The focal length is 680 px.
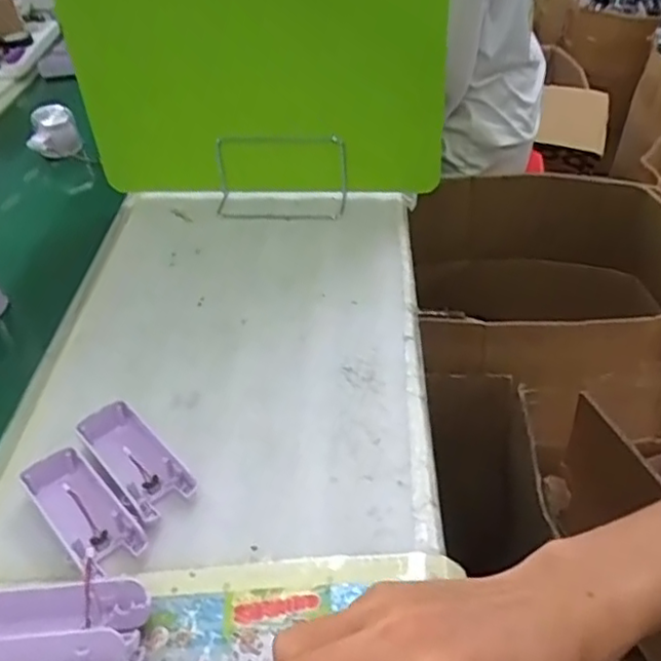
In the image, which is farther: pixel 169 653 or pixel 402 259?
pixel 402 259

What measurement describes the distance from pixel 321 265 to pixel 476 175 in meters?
0.519

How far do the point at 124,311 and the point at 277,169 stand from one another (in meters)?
0.271

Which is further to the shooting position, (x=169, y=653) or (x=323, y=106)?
(x=323, y=106)

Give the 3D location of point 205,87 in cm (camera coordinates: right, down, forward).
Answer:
(-21.9, -42.5, 118.6)

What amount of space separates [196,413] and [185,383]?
3.7 cm

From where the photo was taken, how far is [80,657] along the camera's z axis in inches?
14.00

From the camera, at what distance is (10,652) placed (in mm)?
358

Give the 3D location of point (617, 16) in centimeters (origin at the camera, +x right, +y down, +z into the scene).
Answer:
(75.6, -82.6, 178.3)

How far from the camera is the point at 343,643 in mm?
252

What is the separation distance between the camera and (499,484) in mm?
923

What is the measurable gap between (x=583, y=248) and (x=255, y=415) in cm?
78.4

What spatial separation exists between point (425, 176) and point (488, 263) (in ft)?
0.714

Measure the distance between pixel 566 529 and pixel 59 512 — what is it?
597mm

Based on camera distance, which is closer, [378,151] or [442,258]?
[378,151]

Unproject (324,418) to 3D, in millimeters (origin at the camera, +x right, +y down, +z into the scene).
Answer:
(-5, 70, 541)

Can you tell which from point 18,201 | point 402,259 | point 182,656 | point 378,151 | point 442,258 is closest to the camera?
point 182,656

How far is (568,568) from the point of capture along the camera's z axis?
11.39 inches

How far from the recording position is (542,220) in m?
1.109

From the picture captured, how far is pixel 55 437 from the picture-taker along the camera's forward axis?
532 mm

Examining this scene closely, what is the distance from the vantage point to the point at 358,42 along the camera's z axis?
885 mm

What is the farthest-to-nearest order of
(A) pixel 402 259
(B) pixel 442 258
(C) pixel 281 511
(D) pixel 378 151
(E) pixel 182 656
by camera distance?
(B) pixel 442 258 → (D) pixel 378 151 → (A) pixel 402 259 → (C) pixel 281 511 → (E) pixel 182 656

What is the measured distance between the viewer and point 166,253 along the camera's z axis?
745 mm
